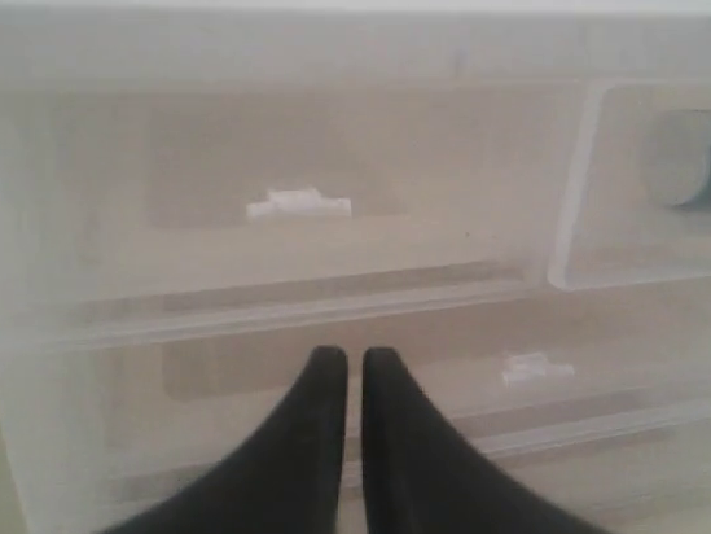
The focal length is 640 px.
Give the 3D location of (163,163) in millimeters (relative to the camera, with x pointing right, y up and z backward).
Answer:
(-56, 30, -186)

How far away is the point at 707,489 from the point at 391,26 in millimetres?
286

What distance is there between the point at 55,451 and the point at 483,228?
163 millimetres

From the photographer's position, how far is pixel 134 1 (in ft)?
0.476

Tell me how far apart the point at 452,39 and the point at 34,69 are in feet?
0.341

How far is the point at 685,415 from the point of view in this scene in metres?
0.294

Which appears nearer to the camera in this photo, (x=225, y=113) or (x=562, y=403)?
(x=225, y=113)

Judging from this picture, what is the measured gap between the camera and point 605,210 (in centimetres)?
22.9

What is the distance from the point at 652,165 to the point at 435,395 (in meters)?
0.117

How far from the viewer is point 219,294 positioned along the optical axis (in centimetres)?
21.2

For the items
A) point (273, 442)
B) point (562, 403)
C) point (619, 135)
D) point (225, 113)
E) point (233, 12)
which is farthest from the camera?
point (562, 403)

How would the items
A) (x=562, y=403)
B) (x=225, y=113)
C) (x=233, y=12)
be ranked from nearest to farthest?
(x=233, y=12) < (x=225, y=113) < (x=562, y=403)

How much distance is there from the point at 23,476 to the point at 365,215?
0.143 m

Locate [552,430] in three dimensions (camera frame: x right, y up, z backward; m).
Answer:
(0.084, -0.070, -0.274)

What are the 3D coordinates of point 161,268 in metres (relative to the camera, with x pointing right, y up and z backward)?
(-0.062, -0.001, -0.204)

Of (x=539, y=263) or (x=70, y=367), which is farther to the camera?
(x=539, y=263)

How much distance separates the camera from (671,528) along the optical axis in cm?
31.1

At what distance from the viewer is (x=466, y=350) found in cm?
24.7

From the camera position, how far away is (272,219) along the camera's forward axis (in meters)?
0.205

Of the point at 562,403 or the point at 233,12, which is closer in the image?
the point at 233,12

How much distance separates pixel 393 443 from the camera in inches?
3.23

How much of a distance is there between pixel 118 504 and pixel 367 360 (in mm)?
163

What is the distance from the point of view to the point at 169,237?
0.199 meters
